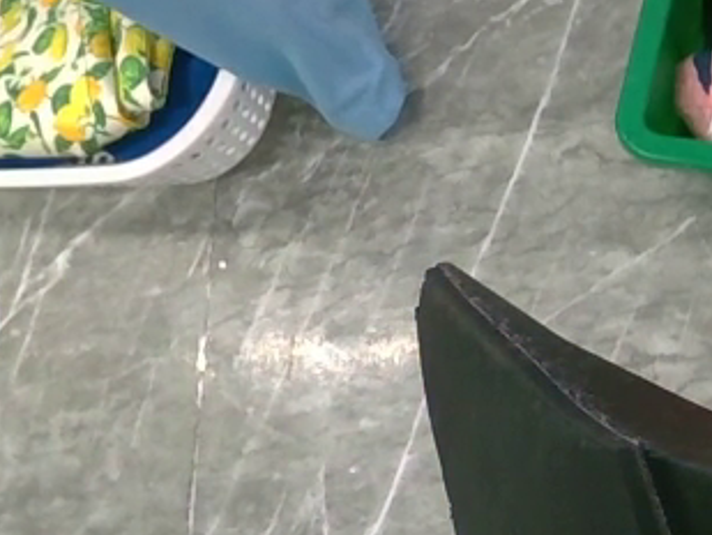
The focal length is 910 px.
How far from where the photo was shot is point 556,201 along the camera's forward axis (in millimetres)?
457

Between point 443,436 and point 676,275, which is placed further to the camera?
point 676,275

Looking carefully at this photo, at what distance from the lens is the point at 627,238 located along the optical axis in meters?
0.44

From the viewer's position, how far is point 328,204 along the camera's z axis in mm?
505

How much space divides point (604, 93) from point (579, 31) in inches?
1.48

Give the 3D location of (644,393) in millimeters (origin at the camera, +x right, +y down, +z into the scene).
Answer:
(29, 12, 98)

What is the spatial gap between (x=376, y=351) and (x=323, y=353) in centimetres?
3.0

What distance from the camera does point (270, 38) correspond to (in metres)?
0.40

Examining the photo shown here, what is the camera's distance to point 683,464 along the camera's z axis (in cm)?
7.3

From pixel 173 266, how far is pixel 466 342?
0.43 meters

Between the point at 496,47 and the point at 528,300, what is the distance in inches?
5.38

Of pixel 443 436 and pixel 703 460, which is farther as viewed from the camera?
pixel 443 436

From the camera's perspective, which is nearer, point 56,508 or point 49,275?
point 56,508

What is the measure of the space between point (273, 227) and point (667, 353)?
0.21m

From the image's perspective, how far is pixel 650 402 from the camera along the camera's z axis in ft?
0.31

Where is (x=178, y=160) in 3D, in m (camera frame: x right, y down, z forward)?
(-0.091, -0.055, 0.455)

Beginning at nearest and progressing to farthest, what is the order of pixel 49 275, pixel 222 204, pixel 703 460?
pixel 703 460
pixel 222 204
pixel 49 275

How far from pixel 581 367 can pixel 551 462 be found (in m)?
0.01

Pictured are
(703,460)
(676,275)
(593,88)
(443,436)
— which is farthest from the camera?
(593,88)

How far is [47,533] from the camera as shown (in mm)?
532

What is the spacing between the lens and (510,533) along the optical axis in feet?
0.35

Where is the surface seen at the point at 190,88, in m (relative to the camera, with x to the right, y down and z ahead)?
(-0.095, -0.103, 0.508)

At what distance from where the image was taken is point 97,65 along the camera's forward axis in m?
0.49
